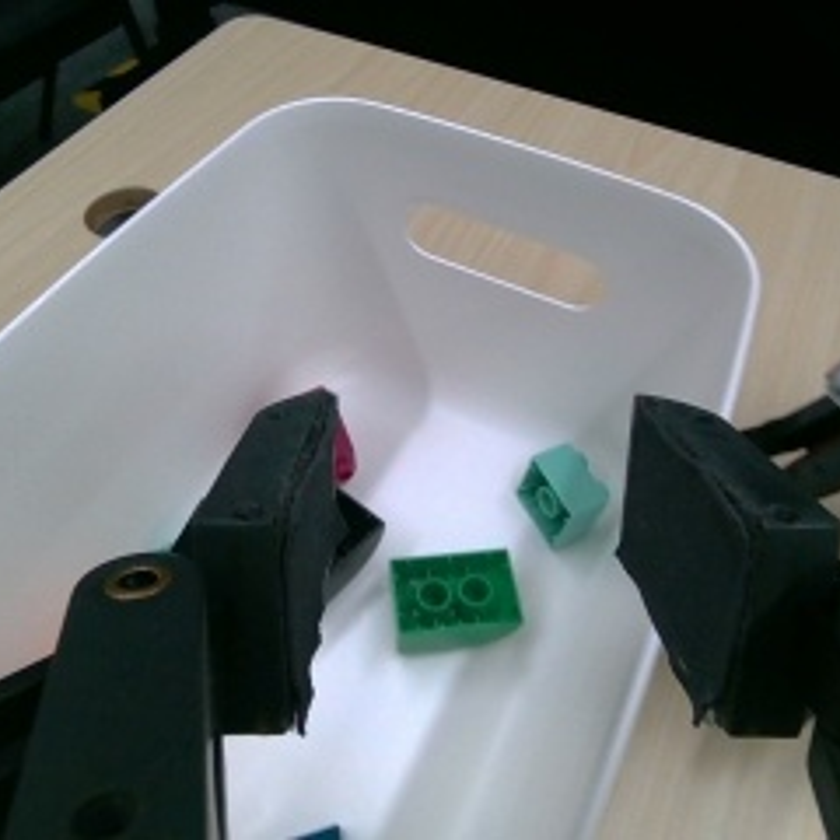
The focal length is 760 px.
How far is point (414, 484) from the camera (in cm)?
34.7
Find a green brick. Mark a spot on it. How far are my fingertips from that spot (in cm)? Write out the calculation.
Where the fingertips would meet: at (488, 463), depth ≈ 11.2 cm
Green brick: at (460, 596), depth ≈ 28.9 cm
Ahead = object depth - fingertip depth = 28.9 - 11.2 = 17.7 cm
Right of the fingertips ≈ 0.6 cm
Down from the fingertips ≈ 6.1 cm
Distance = √(ahead² + right² + down²) = √(17.7² + 0.6² + 6.1²) = 18.7 cm
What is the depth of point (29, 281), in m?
0.428
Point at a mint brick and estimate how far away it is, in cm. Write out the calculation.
Location: (561, 491)
Opposite edges: (536, 460), (587, 527)
Apparent size = √((587 - 536)² + (527 - 460)²) = 84 px
Actual size ≈ 3.5 cm
Distance from the camera = focal length · actual size / apparent size = 760 · 3.5 / 84 = 31.7 cm
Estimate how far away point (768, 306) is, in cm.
42.7
